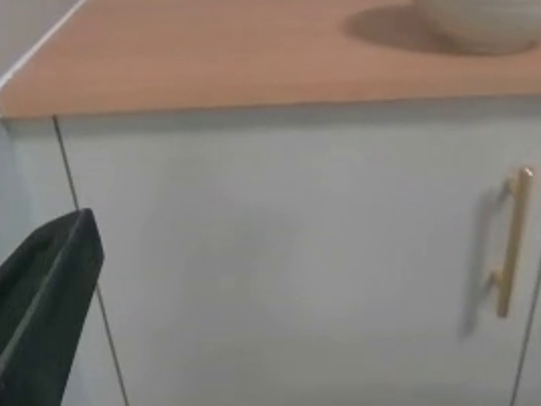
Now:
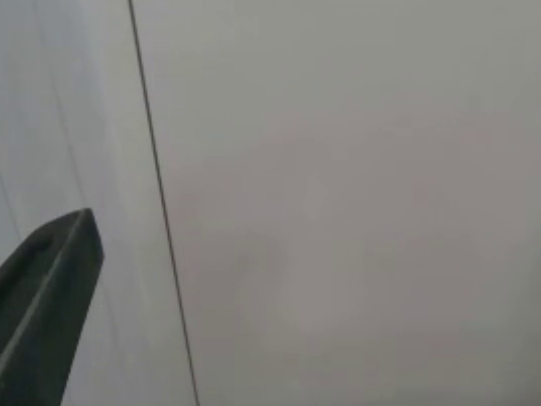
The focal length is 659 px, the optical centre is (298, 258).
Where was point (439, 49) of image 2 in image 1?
[354, 289]
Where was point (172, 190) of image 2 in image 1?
[129, 390]
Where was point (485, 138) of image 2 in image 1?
[401, 349]
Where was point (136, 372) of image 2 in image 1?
out of view
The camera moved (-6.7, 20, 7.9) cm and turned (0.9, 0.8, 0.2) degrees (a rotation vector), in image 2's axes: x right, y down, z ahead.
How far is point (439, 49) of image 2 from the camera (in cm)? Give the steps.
In image 1: (354, 289)
Lens distortion: small
Corrected for the turn = (354, 289) rotated by (-0.9, -0.8, -0.2) degrees = (345, 299)
Disparity in y = 299 − 49 = 250 px
Pixels from centre = 299 − 258 = 41 px
Depth = (focal length × move down − pixels from centre × move ahead) ÷ disparity = (659 × 20 − 41 × 7.9) ÷ 250 = (13180 − 323.9) ÷ 250 = 12856.1 ÷ 250 = 51.4 cm
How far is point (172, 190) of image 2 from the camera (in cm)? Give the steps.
In image 1: (129, 390)
Lens distortion: small
Corrected for the turn = (129, 390) rotated by (-0.9, -0.8, -0.2) degrees = (119, 402)
Disparity in y = 402 − 190 = 212 px
Pixels from centre = 402 − 258 = 144 px
Depth = (focal length × move down − pixels from centre × move ahead) ÷ disparity = (659 × 20 − 144 × 7.9) ÷ 212 = (13180 − 1137.6) ÷ 212 = 12042.4 ÷ 212 = 56.8 cm
